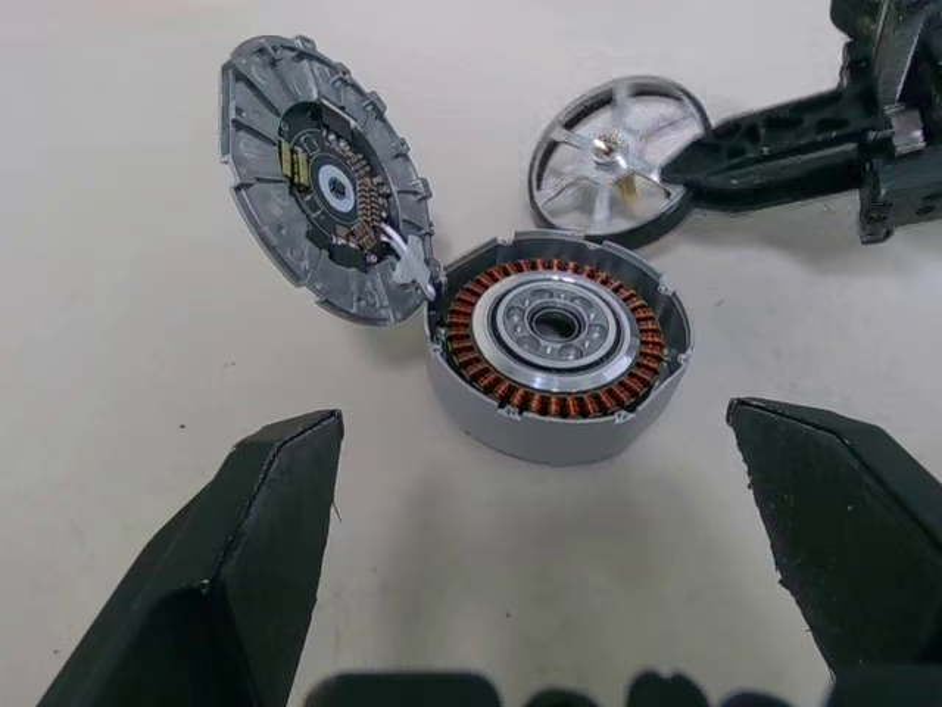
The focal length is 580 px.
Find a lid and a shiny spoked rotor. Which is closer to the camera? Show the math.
Lid: at (331, 195), depth ≈ 17.5 cm
Shiny spoked rotor: at (596, 184), depth ≈ 24.7 cm
Comparison: 17.5 < 24.7
Closer: lid
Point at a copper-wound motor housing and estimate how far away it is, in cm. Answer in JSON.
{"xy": [561, 338], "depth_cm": 19.8}
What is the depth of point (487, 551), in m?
0.169
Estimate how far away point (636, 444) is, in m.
0.196
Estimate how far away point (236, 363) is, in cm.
20.5
